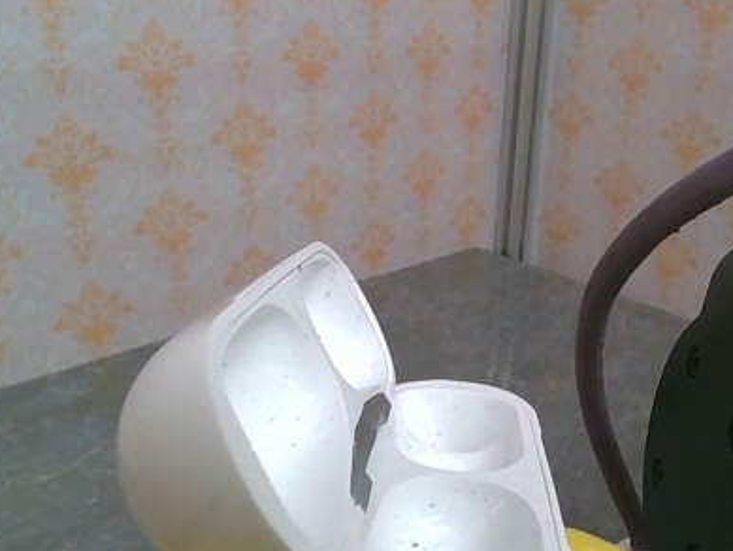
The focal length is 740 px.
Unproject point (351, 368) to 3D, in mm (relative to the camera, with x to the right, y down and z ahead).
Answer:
(-2, 11, 89)

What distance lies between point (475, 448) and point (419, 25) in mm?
691

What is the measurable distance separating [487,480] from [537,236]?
0.831 metres

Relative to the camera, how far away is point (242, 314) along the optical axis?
0.207 ft

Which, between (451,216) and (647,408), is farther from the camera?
(451,216)

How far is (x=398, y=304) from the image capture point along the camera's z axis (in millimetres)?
706

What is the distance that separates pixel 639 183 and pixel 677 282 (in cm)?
11.0

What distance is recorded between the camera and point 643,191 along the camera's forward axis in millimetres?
759

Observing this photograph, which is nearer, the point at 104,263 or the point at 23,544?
the point at 23,544

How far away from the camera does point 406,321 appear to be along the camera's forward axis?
673 millimetres

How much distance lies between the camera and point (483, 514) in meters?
0.068

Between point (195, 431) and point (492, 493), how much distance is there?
0.033 meters

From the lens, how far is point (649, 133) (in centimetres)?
73.9

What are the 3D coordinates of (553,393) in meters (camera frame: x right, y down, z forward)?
(0.142, 0.089, 0.549)

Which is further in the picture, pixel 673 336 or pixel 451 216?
pixel 451 216

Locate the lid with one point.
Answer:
(255, 433)

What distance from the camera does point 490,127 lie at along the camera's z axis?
2.740 feet

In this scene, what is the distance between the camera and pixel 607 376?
1.886 ft
